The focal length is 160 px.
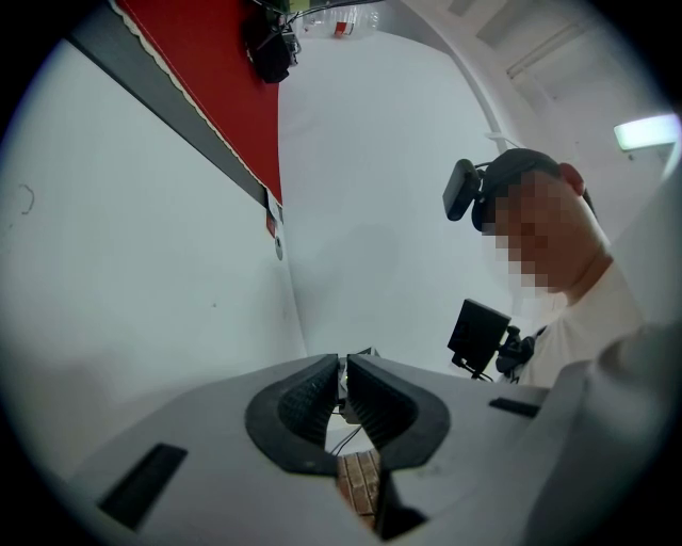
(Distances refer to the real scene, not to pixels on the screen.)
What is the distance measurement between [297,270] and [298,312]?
0.161 m

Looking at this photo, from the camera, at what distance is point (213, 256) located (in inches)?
5.69

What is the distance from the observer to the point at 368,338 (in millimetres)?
646

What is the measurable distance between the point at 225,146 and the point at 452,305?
961 millimetres

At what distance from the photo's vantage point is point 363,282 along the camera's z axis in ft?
2.017

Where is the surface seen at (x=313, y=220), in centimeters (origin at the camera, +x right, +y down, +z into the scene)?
(-11.2, -20.0, 56.2)

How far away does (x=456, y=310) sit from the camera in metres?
0.719

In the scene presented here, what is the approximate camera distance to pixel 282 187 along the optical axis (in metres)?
0.532

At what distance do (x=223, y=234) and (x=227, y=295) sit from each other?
0.249 feet

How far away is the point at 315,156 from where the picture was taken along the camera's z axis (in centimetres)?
53.9

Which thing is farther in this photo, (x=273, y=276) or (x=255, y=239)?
(x=273, y=276)

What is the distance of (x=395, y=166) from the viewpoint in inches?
23.40

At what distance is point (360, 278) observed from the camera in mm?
611

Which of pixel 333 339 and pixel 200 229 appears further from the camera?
pixel 333 339

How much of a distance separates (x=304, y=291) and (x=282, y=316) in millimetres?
205

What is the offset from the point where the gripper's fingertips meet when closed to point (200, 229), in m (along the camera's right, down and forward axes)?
(-0.150, -0.098, 0.015)

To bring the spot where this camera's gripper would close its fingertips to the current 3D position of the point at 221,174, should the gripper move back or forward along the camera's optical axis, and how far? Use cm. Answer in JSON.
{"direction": "forward", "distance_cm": 4.7}

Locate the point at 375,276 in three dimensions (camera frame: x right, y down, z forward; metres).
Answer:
(0.123, 0.007, 0.622)

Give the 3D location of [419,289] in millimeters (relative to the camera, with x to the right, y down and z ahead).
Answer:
(330, 65, 665)

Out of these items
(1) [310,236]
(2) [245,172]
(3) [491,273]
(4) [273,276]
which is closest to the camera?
(2) [245,172]

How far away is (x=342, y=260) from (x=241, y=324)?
44.6 cm

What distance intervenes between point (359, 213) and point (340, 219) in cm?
7.8

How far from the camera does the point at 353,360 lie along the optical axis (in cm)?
9.6

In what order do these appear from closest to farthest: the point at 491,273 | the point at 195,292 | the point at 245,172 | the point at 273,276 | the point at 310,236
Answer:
the point at 195,292
the point at 245,172
the point at 273,276
the point at 310,236
the point at 491,273

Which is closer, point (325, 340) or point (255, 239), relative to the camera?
point (255, 239)

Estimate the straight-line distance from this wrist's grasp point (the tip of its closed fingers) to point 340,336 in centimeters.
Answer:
54.8

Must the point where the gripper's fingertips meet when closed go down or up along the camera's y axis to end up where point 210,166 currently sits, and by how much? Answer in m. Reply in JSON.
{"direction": "up", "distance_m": 0.179}
